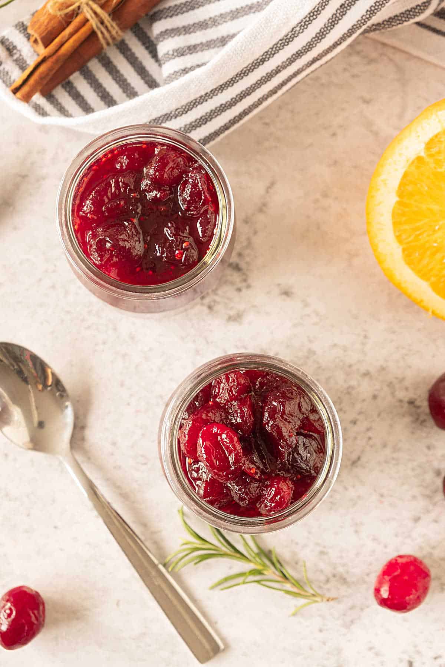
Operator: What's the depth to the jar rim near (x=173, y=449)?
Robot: ~14.1 inches.
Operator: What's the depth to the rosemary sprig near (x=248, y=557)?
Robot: ~16.0 inches.
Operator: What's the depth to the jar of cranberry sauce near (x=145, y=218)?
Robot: ~13.8 inches.
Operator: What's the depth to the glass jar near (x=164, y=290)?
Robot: ~13.8 inches.
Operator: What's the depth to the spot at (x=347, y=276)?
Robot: ~16.1 inches.
